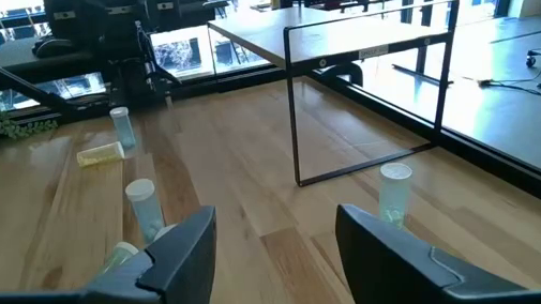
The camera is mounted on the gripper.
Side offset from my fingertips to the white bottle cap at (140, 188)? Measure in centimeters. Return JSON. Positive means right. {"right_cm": -11.5}
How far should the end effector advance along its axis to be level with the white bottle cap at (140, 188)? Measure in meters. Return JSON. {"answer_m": 0.205}
